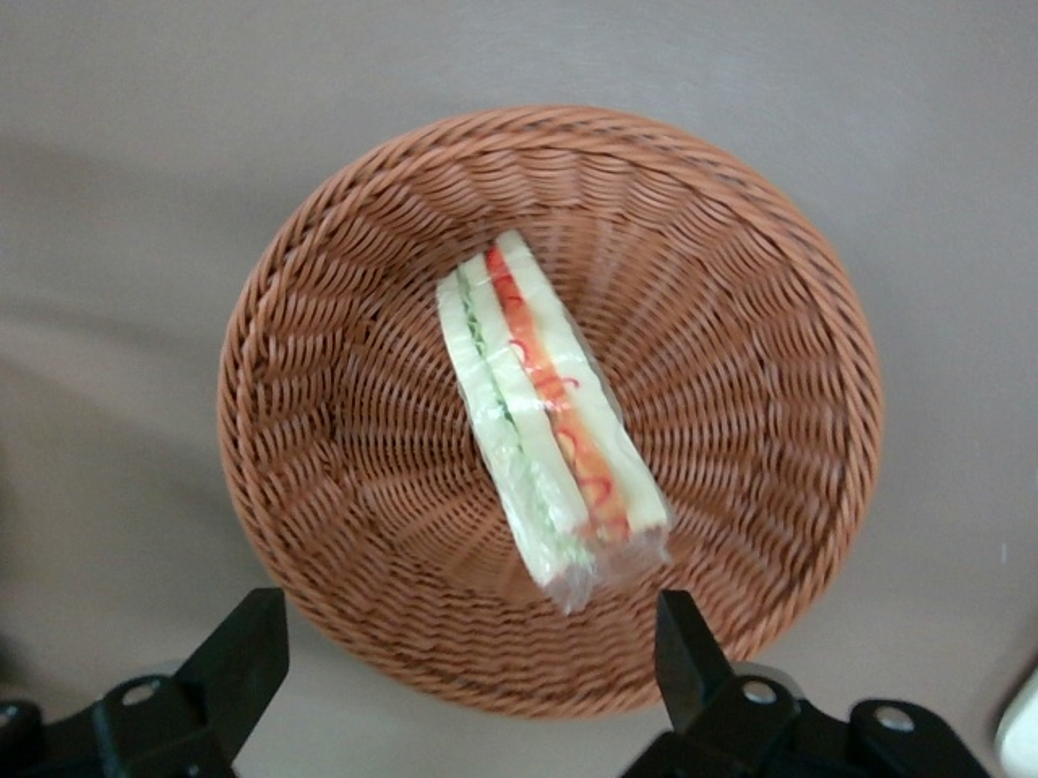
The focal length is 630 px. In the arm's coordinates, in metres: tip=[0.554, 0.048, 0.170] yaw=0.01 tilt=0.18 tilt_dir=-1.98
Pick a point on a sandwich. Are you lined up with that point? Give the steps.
Sandwich: pixel (542, 427)
Going straight down, the gripper lands at: (500, 490)
Gap right in the image ≈ 0.014 m
Gap up in the image ≈ 0.019 m
Image right, in the arm's axes = (cos(yaw), sin(yaw)) = (cos(0.01), sin(0.01)) = (1.000, 0.010)
Image up, in the arm's axes = (-sin(yaw), cos(yaw)) = (-0.010, 1.000)
Move = gap right * image right + gap up * image up = 0.014 * (1.000, 0.010) + 0.019 * (-0.010, 1.000) = (0.014, 0.019) m
Target = tip + move = (0.554, 0.048) + (0.014, 0.019) = (0.568, 0.067) m
Length of the move = sqrt(0.014^2 + 0.019^2) = 0.024 m
Lined up (within 0.02 m)? 0.024 >= 0.02, so no
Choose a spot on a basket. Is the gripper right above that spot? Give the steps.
Basket: pixel (325, 324)
Going straight down, the gripper lands at: (500, 490)
Gap right in the image ≈ -0.090 m
Gap up in the image ≈ 0.041 m
Image right, in the arm's axes = (cos(yaw), sin(yaw)) = (cos(0.01), sin(0.01)) = (1.000, 0.010)
Image up, in the arm's axes = (-sin(yaw), cos(yaw)) = (-0.010, 1.000)
Move = gap right * image right + gap up * image up = -0.090 * (1.000, 0.010) + 0.041 * (-0.010, 1.000) = (-0.090, 0.040) m
Target = tip + move = (0.554, 0.048) + (-0.090, 0.040) = (0.464, 0.088) m
Length of the move = sqrt((-0.090)^2 + 0.040^2) = 0.098 m
Lined up (within 0.02 m)? 0.098 >= 0.02, so no
